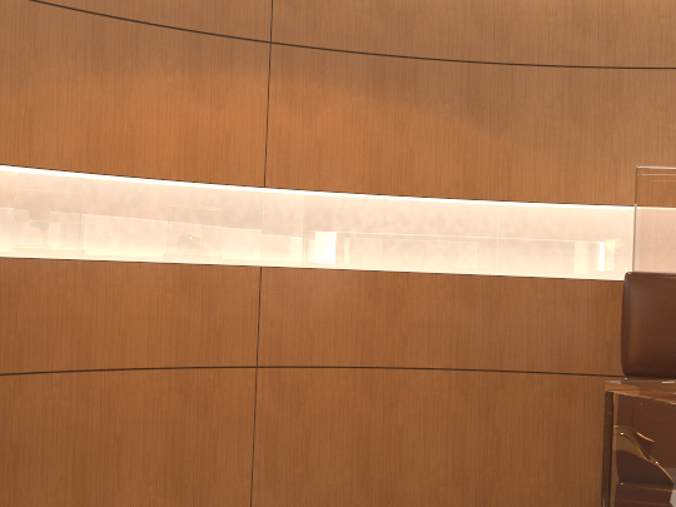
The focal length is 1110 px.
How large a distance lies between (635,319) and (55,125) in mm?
2807

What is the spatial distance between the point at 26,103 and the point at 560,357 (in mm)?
3026

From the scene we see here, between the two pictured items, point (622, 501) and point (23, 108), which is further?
point (23, 108)

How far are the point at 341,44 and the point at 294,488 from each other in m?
2.33

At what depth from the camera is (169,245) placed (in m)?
5.47

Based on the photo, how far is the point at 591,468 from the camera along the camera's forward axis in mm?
5943

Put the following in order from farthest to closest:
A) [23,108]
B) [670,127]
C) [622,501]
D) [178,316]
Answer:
1. [670,127]
2. [178,316]
3. [23,108]
4. [622,501]

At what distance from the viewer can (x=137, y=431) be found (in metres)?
5.39

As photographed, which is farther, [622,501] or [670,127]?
[670,127]

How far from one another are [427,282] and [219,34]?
169 centimetres

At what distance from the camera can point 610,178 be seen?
234 inches

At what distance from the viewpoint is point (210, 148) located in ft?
18.3

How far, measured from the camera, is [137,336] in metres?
5.38

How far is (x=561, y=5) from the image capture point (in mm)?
5985

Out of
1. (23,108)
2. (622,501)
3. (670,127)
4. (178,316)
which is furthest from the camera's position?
(670,127)

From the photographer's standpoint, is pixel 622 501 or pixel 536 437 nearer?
pixel 622 501

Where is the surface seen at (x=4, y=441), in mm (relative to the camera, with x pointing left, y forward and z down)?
(1468, 4951, 827)

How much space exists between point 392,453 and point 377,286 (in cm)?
90

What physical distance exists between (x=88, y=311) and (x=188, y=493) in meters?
1.06

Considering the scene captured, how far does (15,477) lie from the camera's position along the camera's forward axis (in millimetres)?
4994

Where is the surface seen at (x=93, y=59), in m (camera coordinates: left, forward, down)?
(1.14, 5.21, -0.90)

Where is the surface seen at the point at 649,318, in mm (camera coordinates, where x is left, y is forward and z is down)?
(-1440, 5093, 301)

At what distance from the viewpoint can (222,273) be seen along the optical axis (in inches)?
221
